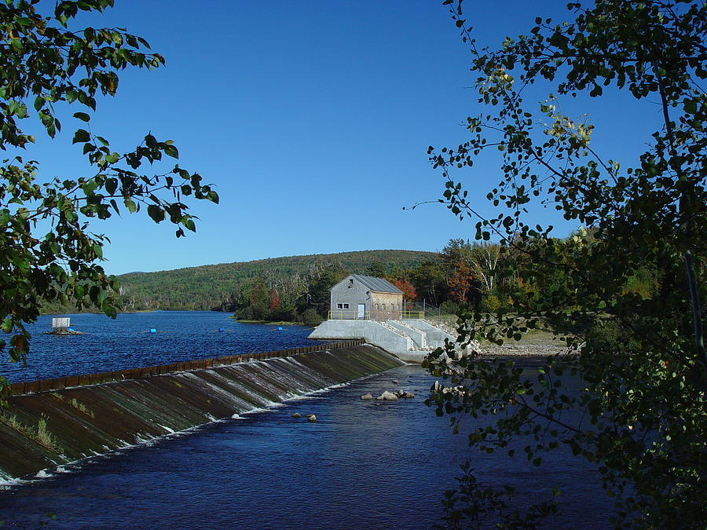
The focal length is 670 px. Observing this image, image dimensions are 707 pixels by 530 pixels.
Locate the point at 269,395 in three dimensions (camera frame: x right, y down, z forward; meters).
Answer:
(-4.02, 6.26, 32.12)

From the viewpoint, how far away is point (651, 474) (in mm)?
4883

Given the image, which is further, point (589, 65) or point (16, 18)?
point (589, 65)

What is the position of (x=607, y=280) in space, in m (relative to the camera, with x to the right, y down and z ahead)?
(1.85, 0.11, 4.87)

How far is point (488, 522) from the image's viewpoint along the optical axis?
14.6 m

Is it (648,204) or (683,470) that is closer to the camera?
(648,204)

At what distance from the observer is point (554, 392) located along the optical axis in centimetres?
480

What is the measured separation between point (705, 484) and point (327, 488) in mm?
13536

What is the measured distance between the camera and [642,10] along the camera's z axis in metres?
4.78

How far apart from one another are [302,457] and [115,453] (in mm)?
5491

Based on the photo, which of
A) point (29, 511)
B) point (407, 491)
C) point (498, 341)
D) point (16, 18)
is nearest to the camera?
point (16, 18)

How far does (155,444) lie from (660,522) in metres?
18.5

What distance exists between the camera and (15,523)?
13.0m

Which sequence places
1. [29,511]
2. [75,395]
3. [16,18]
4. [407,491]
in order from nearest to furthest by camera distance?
[16,18]
[29,511]
[407,491]
[75,395]

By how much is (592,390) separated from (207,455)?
16879 mm

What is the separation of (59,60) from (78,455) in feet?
55.3

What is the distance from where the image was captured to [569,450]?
21.9 meters

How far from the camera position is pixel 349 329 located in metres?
63.7

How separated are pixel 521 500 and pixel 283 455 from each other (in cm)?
771

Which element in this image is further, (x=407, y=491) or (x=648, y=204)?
(x=407, y=491)

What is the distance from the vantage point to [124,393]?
78.4 ft

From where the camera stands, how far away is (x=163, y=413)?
24.2m

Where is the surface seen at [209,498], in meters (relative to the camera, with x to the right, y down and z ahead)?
(-3.44, 5.57, 15.98)
